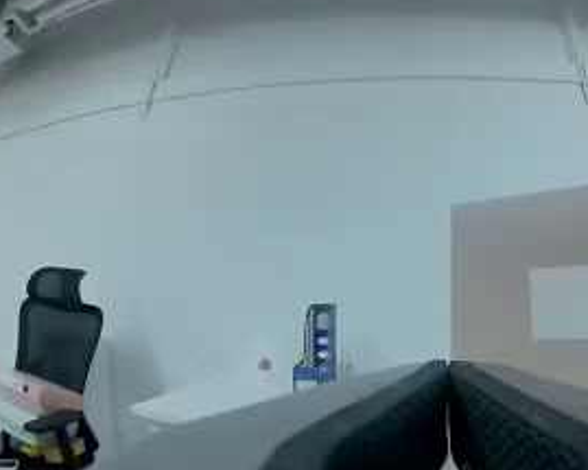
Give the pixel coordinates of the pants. No pants in view.
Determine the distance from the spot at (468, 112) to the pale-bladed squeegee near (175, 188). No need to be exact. No pale-bladed squeegee visible.
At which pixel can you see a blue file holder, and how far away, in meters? (315, 346), 1.3 meters
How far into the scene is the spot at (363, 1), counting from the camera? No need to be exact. About 1.7 meters.
